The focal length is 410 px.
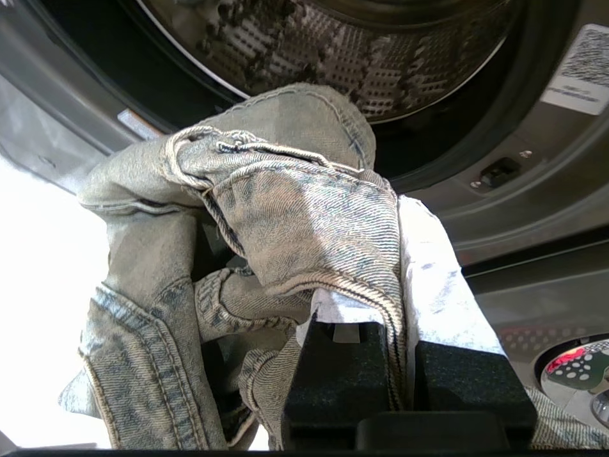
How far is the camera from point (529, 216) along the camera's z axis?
388 millimetres

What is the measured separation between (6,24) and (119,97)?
0.108 meters

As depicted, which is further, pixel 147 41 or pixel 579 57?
pixel 147 41

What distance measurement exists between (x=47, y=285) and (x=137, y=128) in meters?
0.386

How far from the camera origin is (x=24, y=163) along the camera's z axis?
2.418 ft

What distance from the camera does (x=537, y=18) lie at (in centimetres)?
25.9

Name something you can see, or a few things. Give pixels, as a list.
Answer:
- grey-green denim garment (270, 216)

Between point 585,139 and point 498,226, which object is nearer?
point 585,139

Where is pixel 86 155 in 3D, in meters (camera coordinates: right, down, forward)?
(-0.289, -0.097, 0.588)

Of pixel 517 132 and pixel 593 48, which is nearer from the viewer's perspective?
pixel 593 48

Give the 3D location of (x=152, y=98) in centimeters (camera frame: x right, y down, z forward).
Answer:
(-16.4, -14.1, 47.4)

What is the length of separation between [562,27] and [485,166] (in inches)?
5.43

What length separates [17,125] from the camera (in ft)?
1.936

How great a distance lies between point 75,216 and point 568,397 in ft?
2.900

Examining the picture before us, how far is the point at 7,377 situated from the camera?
2.237ft

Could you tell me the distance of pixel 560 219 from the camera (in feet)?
1.229

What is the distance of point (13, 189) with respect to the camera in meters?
0.753

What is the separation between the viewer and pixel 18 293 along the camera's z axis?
2.351ft
